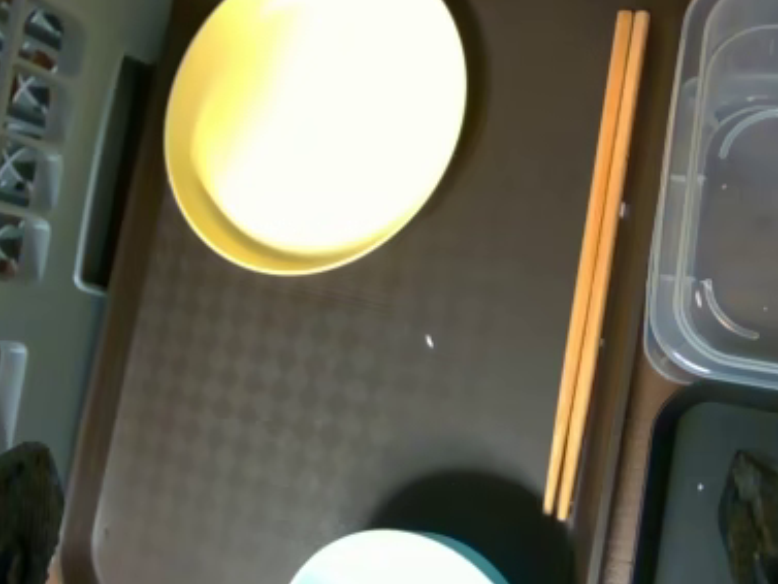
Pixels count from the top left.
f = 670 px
Question: Which side would I find the chopstick at [624, 120] on relative to my fingers, left or right?
Answer: right

Question: Give the horizontal offset in the image from the fingertips to the yellow plate at [316, 104]. (in inches)
Answer: left 1.6in

Question: Euclidean distance, fingertips → the brown tray at [316, 407] (inches)?
Answer: 10.6in

Question: Given the gripper's current pointing direction, how far ahead of the fingertips is the chopstick at [624, 120] (inches)?
Answer: 9.5in

Question: Forward gap along the tool axis between gripper tips and the yellow plate at [316, 104] (inches)?
Answer: 12.4in

